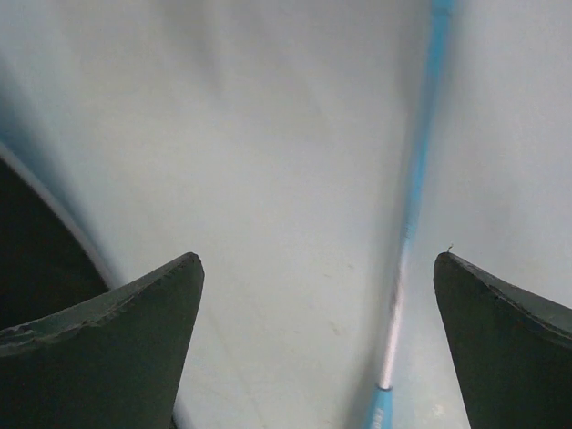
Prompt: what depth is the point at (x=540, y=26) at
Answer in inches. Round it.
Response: Estimated at 6 inches.

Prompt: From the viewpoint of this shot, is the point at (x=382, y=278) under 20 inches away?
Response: yes

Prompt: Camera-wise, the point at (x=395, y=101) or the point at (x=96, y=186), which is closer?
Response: The closer one is the point at (x=395, y=101).

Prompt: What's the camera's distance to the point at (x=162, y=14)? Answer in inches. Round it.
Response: 8 inches, roughly.

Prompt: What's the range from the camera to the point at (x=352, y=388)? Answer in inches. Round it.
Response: The camera is 9 inches from the point at (x=352, y=388).

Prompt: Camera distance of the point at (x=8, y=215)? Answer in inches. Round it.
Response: Somewhere near 10 inches.

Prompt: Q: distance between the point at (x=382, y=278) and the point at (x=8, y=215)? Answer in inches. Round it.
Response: It comes to 9 inches.

